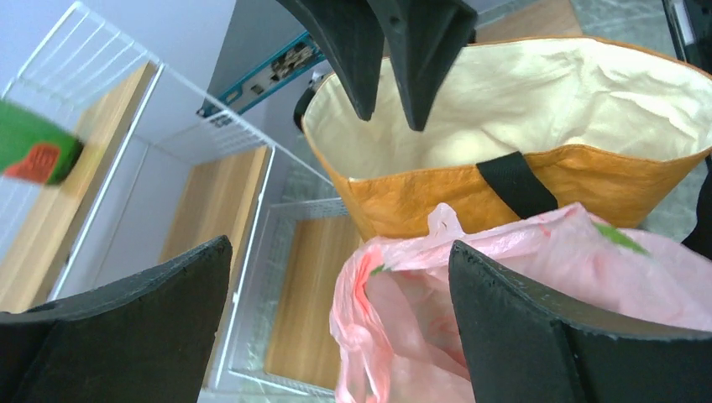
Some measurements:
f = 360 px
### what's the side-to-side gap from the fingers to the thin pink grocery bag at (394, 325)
right 4.5 cm

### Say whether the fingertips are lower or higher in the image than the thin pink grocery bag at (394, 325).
higher

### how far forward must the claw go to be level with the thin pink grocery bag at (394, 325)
5.4 cm

